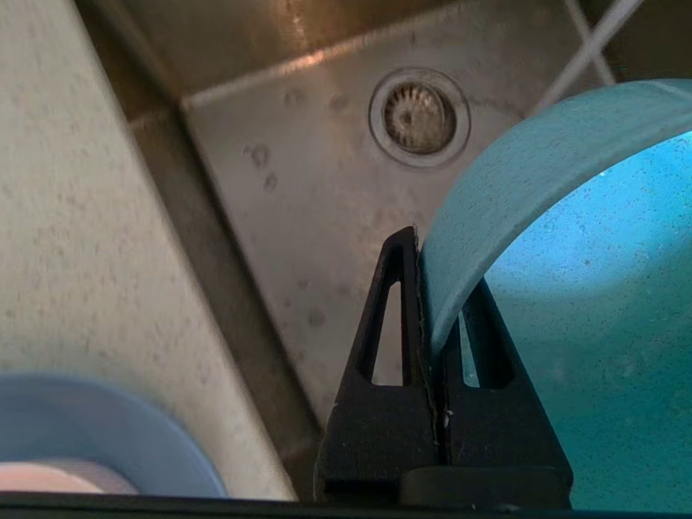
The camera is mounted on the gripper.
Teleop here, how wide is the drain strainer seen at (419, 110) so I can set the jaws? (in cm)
11.3
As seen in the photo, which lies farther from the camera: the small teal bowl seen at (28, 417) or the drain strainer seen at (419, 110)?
drain strainer
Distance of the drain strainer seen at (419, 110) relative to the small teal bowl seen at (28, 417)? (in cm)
43.7
